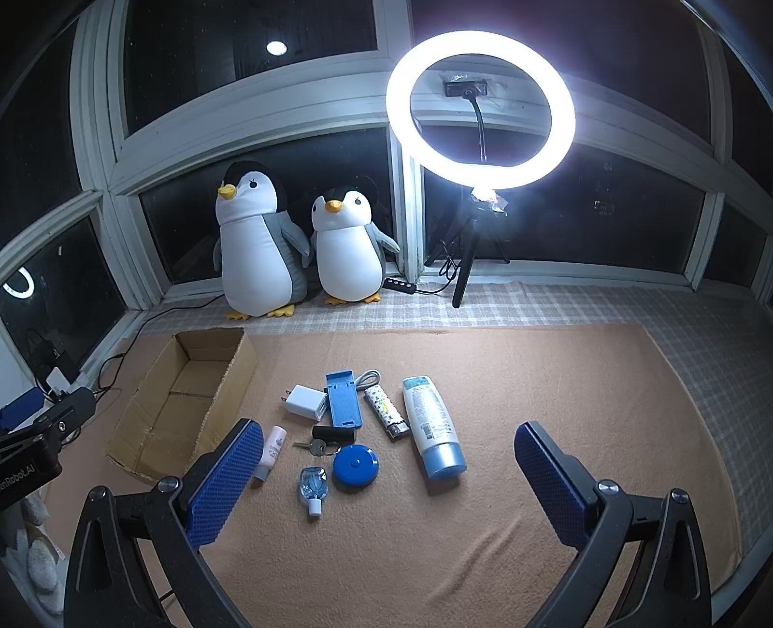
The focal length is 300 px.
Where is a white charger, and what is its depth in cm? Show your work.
Location: (306, 402)
Endpoints: (301, 417), (311, 388)
Size in the image = √((311 - 301)² + (417 - 388)²) = 31 px
Physical size ≈ 3.9 cm
Distance = focal length × physical size / size in the image = 300 × 3.9 / 31 = 37.7 cm
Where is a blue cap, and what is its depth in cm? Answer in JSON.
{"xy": [444, 461], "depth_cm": 28.0}
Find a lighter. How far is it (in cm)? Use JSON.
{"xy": [387, 413], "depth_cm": 35.2}
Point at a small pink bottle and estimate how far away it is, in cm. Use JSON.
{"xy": [272, 452], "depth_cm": 30.9}
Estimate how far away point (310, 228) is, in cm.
57.9
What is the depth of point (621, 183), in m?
0.45
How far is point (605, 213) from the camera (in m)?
0.51
